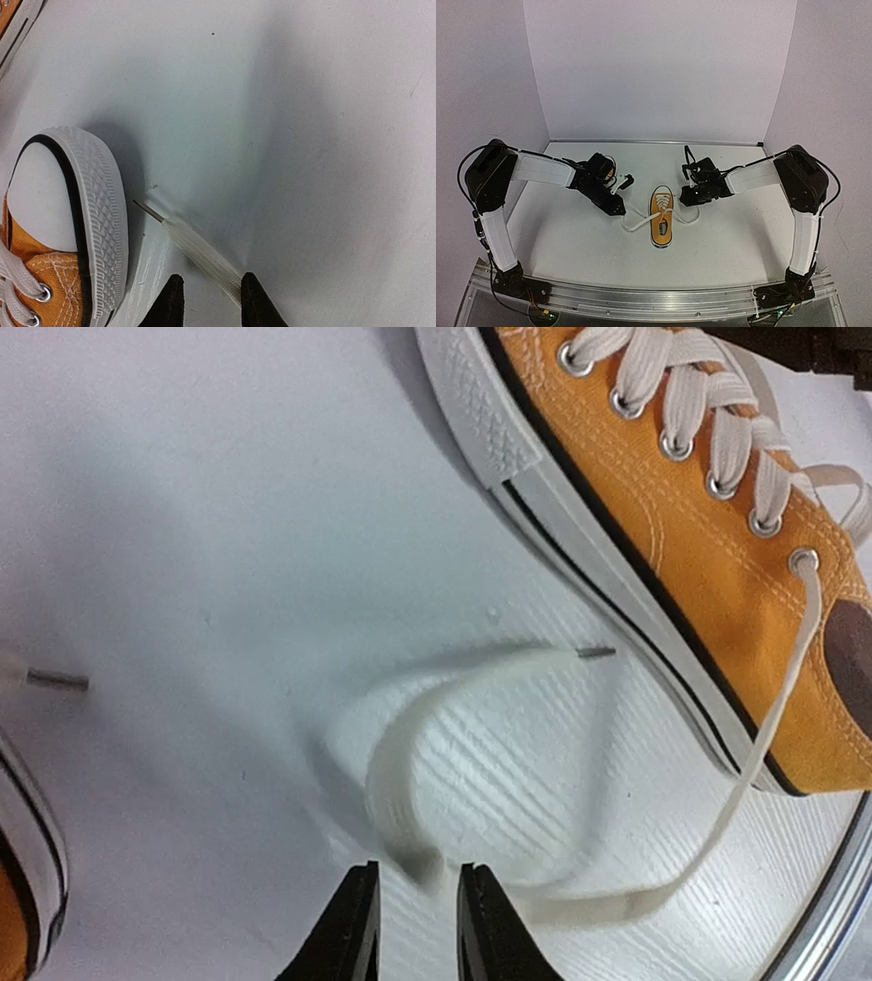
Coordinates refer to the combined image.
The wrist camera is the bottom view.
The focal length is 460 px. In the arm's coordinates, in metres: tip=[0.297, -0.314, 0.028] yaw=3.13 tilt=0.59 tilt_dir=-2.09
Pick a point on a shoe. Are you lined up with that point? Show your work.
Shoe: at (708, 559)
Going straight down, the gripper lands at: (394, 839)
Gap right in the picture: about 0.077 m
Gap up in the picture: about 0.076 m
Picture right, in the arm's axes = (cos(yaw), sin(yaw)) = (cos(3.13), sin(3.13)) = (-1.000, 0.012)
Picture up, in the arm's axes = (-sin(yaw), cos(yaw)) = (-0.012, -1.000)
Move = gap right * picture right + gap up * picture up = 0.077 * (-1.000, 0.012) + 0.076 * (-0.012, -1.000) = (-0.078, -0.075) m
New position = tip + move = (0.297, -0.314) + (-0.078, -0.075) = (0.219, -0.389) m
Length of the move = sqrt((-0.078)^2 + (-0.075)^2) = 0.108 m
Lined up (within 0.02 m)? 0.108 >= 0.02, so no
